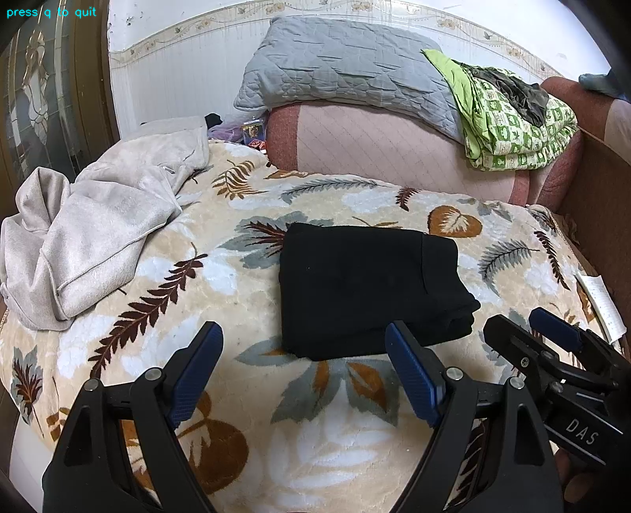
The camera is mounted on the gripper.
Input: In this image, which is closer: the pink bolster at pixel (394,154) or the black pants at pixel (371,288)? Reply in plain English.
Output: Of the pink bolster at pixel (394,154) and the black pants at pixel (371,288), the lower depth value goes to the black pants.
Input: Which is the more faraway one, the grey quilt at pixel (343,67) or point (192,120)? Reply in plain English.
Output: Of the grey quilt at pixel (343,67) and point (192,120), the more distant from the viewpoint is point (192,120).
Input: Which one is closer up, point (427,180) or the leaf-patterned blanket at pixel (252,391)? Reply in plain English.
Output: Out of point (427,180) and the leaf-patterned blanket at pixel (252,391), closest to the camera is the leaf-patterned blanket at pixel (252,391).
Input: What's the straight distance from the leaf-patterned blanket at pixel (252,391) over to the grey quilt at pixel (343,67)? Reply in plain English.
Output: The direct distance between the leaf-patterned blanket at pixel (252,391) and the grey quilt at pixel (343,67) works out to 633mm.
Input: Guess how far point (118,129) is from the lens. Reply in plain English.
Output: The estimated depth of point (118,129) from the camera is 799mm.
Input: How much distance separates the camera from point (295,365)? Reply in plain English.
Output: Point (295,365) has a depth from the camera of 211mm.
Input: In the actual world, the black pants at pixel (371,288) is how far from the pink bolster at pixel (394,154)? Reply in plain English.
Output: Measured point to point, the black pants at pixel (371,288) and the pink bolster at pixel (394,154) are 442mm apart.
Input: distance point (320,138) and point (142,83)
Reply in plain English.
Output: The direct distance between point (320,138) and point (142,83) works out to 960mm.
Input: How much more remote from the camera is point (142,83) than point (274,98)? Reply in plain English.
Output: Point (142,83) is farther from the camera than point (274,98) by 193mm.
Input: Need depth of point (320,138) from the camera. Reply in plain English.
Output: Looking through the camera, point (320,138) is about 549mm away.
